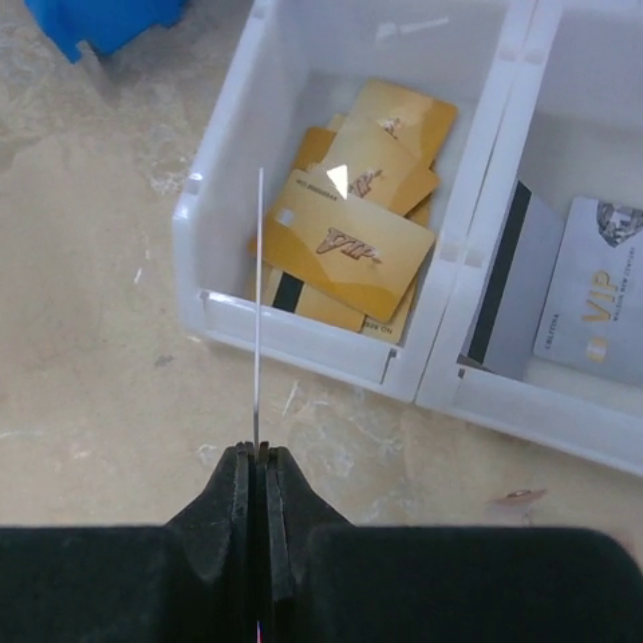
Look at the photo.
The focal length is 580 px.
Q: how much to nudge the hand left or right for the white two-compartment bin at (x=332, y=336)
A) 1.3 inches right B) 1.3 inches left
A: A
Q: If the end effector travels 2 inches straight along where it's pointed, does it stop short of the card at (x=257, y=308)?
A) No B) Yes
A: B
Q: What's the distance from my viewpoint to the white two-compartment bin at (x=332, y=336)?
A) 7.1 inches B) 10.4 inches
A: B
